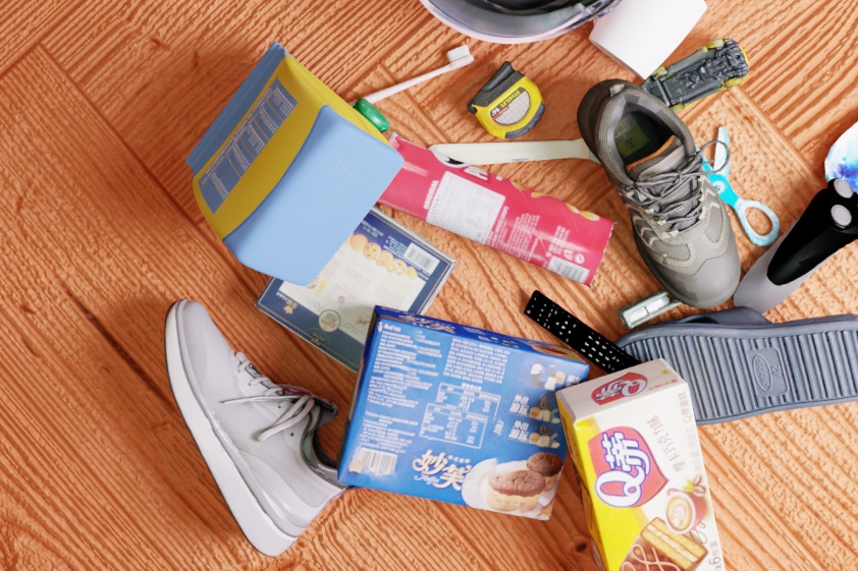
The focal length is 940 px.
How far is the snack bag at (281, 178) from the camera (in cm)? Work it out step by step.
Opposite edges: (349, 104), (230, 251)
Real size across the line of sight ≈ 17.7 cm
Apparent size = √((349 - 230)² + (251 - 104)²) = 189 px
Depth = focal length · real size / apparent size = 940 · 17.7 / 189 = 88.0 cm
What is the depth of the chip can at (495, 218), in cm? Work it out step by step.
Opposite edges: (396, 173), (602, 255)
Real size across the line of sight ≈ 21.3 cm
Apparent size = √((602 - 396)² + (255 - 173)²) = 222 px
Depth = focal length · real size / apparent size = 940 · 21.3 / 222 = 90.2 cm
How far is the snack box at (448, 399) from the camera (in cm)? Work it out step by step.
Opposite edges: (354, 394), (566, 442)
Real size across the line of sight ≈ 20.5 cm
Apparent size = √((566 - 354)² + (442 - 394)²) = 217 px
Depth = focal length · real size / apparent size = 940 · 20.5 / 217 = 88.8 cm
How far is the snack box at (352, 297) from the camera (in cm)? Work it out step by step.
Opposite edges: (394, 219), (311, 344)
Real size across the line of sight ≈ 14.8 cm
Apparent size = √((394 - 311)² + (344 - 219)²) = 150 px
Depth = focal length · real size / apparent size = 940 · 14.8 / 150 = 92.7 cm
